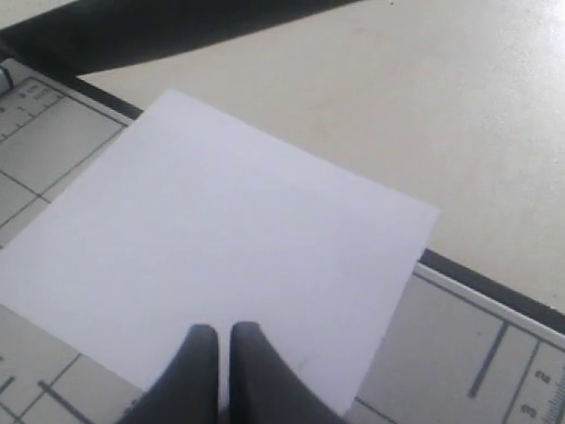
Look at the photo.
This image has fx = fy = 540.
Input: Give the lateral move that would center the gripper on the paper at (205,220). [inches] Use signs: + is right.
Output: -0.3
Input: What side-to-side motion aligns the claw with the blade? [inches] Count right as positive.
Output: -1.0
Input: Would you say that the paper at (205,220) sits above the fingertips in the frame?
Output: yes
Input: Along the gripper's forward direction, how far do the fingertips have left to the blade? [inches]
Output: 3.0
